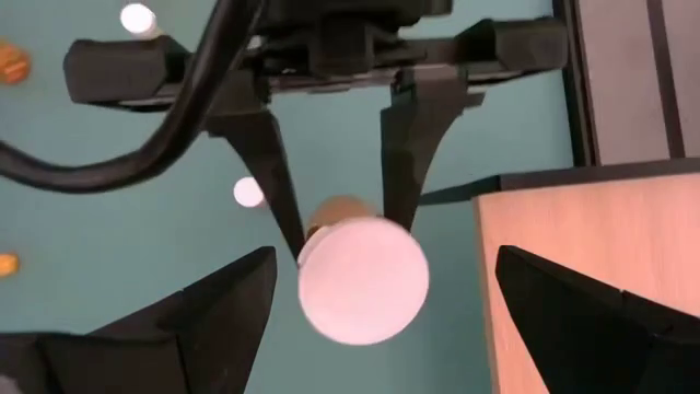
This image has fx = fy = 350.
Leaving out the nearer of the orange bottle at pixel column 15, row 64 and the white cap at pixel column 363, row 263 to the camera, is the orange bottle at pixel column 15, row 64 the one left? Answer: Yes.
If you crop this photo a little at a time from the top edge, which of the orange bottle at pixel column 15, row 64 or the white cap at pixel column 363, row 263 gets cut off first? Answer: The orange bottle.
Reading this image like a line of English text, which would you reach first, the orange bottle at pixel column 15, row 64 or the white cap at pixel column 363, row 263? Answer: The orange bottle.
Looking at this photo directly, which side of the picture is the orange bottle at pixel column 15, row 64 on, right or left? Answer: Left.
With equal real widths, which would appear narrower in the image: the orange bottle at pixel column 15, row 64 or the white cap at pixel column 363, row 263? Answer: The orange bottle.
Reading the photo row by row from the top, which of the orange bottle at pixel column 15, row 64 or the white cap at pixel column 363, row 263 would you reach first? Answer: The orange bottle.
